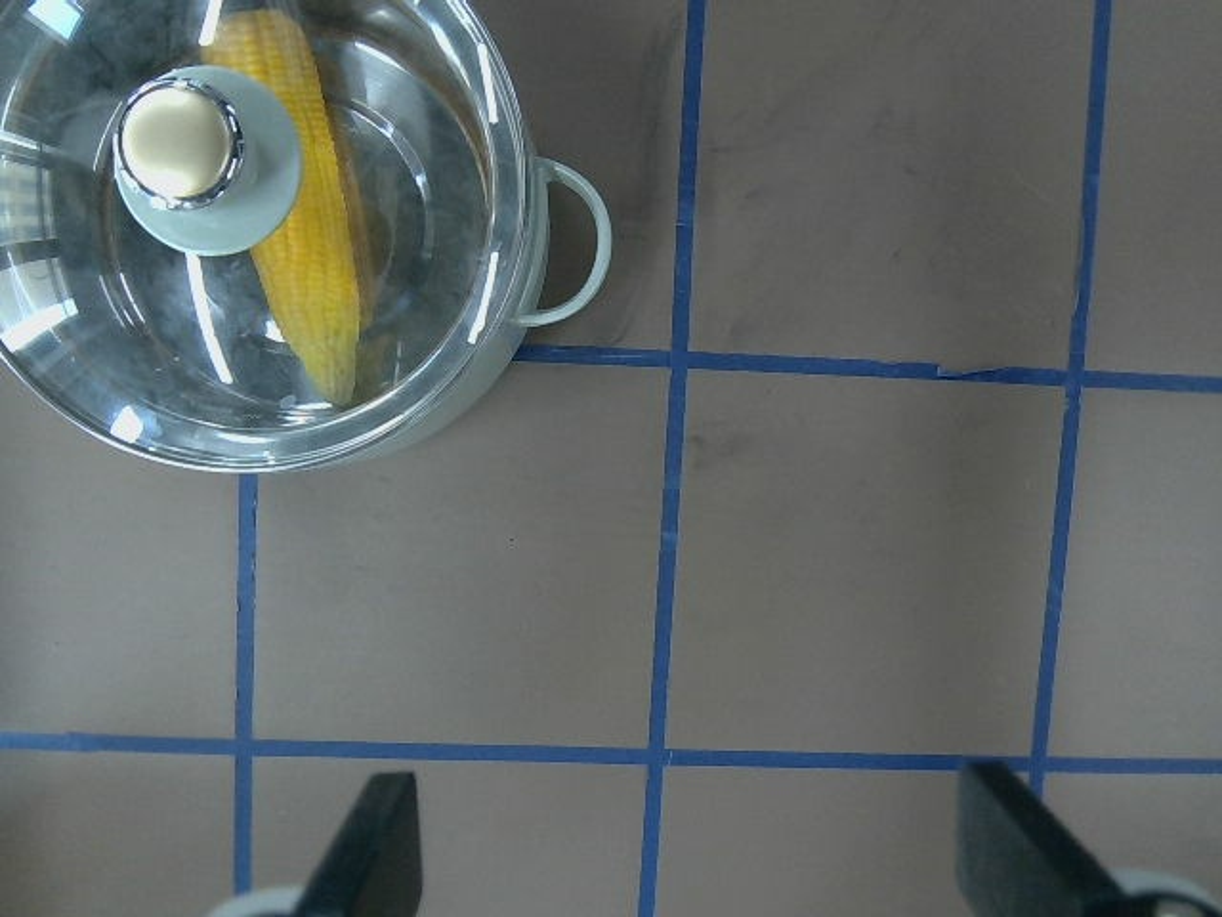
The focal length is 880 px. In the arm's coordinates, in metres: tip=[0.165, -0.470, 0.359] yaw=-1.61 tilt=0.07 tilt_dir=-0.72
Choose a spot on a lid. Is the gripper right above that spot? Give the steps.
Lid: pixel (189, 144)
Going straight down, the gripper lands at: (612, 534)
Error right in the picture ≈ -0.147 m
Error up in the picture ≈ 0.162 m
Picture right, in the arm's axes = (cos(yaw), sin(yaw)) = (cos(-1.61), sin(-1.61)) = (-0.039, -0.999)
Picture up, in the arm's axes = (-sin(yaw), cos(yaw)) = (0.999, -0.039)
Move = error right × picture right + error up × picture up = -0.147 × (-0.039, -0.999) + 0.162 × (0.999, -0.039) = (0.168, 0.141) m
Goal = tip + move = (0.165, -0.470) + (0.168, 0.141) = (0.333, -0.329) m
Length of the move = √(0.168² + 0.141²) = 0.219 m
Lined up (within 0.02 m)? 0.219 ≥ 0.02, so no
